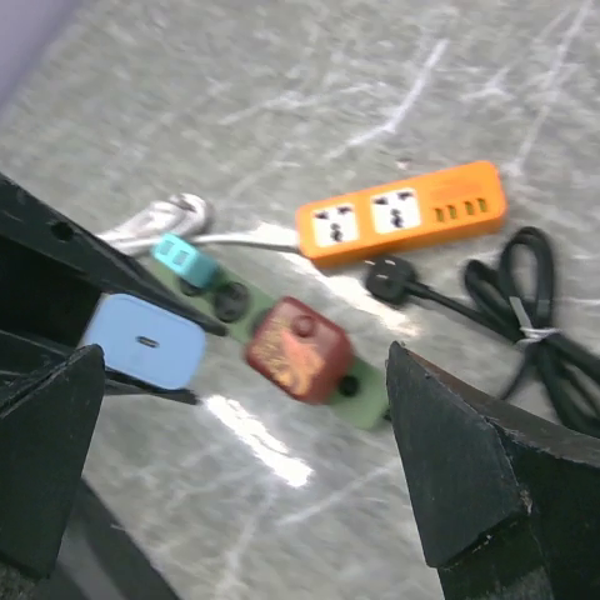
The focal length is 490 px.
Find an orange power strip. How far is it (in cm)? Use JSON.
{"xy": [456, 203], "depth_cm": 37.7}
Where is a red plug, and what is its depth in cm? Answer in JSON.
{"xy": [298, 349], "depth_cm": 32.8}
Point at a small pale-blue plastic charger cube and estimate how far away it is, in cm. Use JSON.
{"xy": [195, 268], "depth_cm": 40.6}
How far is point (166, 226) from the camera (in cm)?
47.3
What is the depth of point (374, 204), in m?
0.402
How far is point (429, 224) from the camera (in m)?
0.381
